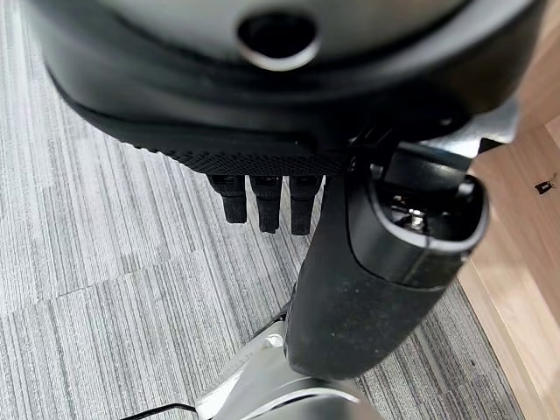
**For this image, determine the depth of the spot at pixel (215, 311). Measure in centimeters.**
56.1cm

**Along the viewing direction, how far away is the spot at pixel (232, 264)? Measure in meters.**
0.586m

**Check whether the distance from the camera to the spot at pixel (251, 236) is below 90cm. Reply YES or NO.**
YES

